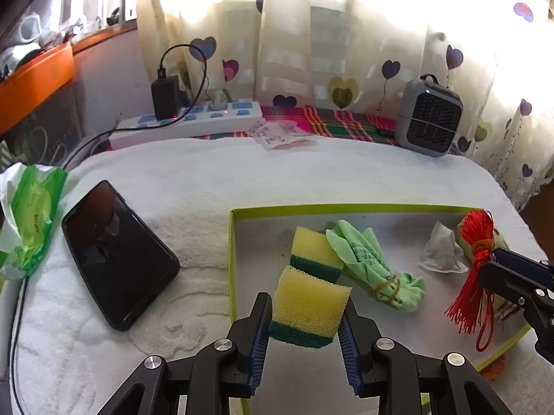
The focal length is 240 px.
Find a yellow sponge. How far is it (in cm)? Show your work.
Pixel: (307, 308)
Edges: (273, 299), (339, 322)
Size in the image = √((339 − 273)² + (322 − 299)²) = 70 px
Real size ≈ 2.9 cm
Depth = focal length × real size / size in the image = 240 × 2.9 / 70 = 9.9 cm
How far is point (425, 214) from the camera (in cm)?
20.8
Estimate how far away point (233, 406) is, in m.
0.113
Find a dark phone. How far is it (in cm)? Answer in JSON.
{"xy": [123, 261], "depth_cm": 14.6}
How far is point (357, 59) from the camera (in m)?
0.343
